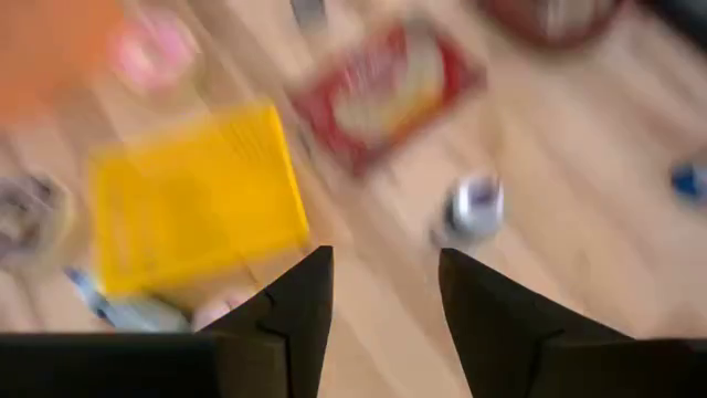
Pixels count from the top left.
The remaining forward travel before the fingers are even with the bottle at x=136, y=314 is 12.0 cm.
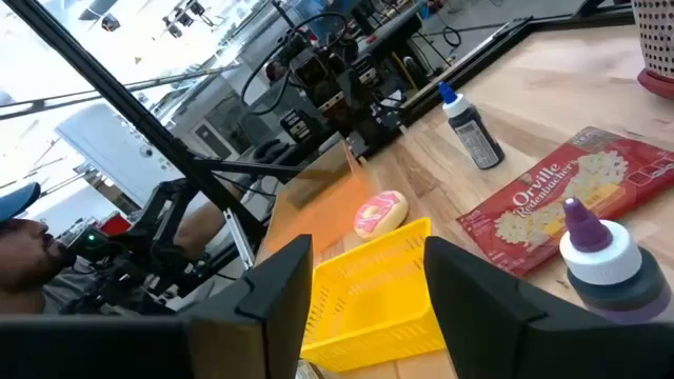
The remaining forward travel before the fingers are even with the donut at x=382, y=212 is 32.2 cm.
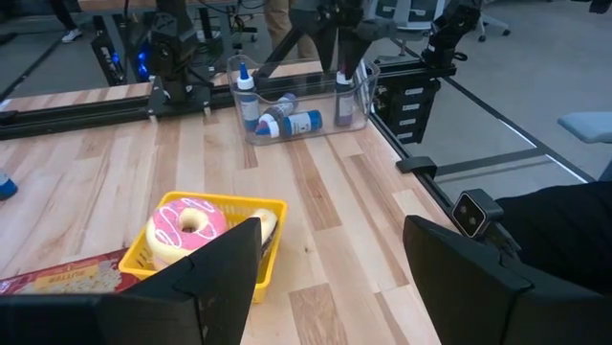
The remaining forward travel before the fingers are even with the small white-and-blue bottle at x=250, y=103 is 42.2 cm.
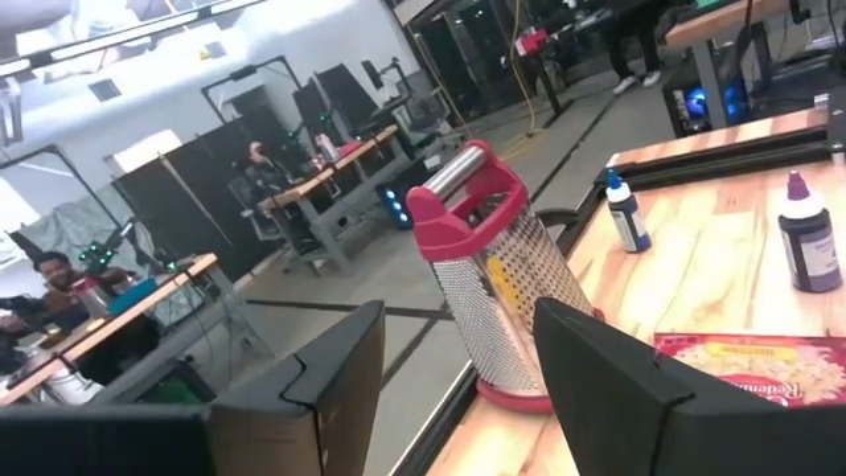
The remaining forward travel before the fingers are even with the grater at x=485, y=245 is 25.5 cm.
